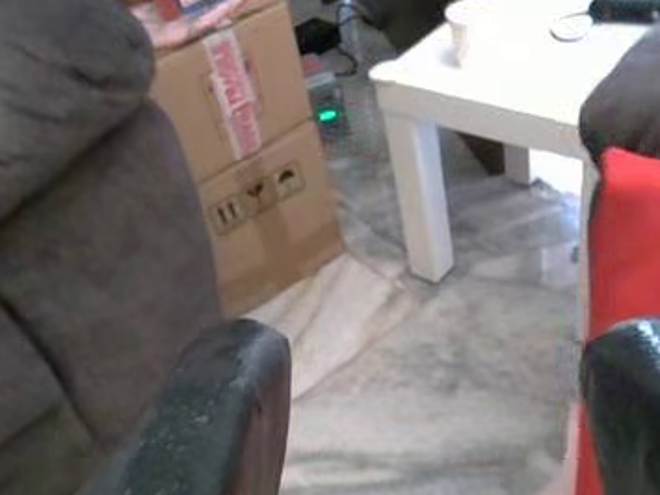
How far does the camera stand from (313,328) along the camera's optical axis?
110.4 cm

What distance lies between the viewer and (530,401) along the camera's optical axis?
0.933 meters

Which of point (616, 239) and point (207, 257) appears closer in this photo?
point (616, 239)

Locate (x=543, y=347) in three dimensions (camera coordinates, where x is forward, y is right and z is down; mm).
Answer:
(995, 291, 136)

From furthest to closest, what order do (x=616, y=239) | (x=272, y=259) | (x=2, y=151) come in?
1. (x=272, y=259)
2. (x=2, y=151)
3. (x=616, y=239)

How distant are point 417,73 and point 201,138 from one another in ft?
0.951

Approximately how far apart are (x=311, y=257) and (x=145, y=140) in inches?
18.79

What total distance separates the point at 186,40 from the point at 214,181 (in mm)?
184

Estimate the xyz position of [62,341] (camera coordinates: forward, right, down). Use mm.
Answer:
(775, -270, 97)

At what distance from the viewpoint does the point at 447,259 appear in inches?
43.87

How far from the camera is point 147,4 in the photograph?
0.993m

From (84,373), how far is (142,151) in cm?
24.6

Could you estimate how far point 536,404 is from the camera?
36.48 inches

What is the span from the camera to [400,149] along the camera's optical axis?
0.997m

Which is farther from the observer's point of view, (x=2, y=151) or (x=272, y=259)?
(x=272, y=259)

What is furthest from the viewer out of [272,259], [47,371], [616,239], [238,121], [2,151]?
[272,259]

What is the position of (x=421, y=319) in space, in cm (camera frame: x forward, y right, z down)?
(107.6, 13.3, 10.5)

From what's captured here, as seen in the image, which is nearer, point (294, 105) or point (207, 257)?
point (207, 257)

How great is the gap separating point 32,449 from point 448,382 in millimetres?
508

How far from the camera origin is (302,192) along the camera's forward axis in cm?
112.5

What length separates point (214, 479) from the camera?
6.4 centimetres

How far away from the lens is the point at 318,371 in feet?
3.410

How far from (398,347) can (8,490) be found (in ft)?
1.688
